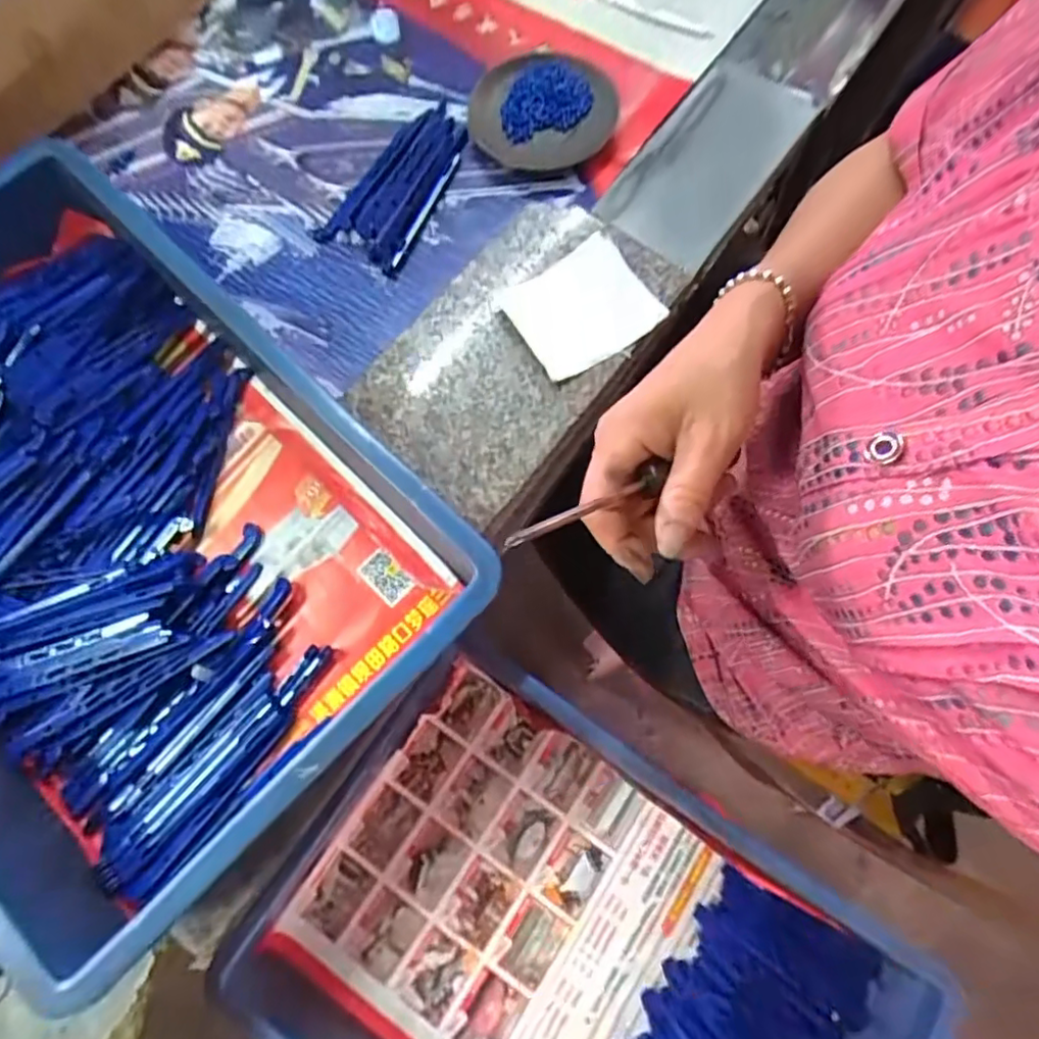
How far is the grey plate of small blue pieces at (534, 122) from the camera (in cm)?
50.1
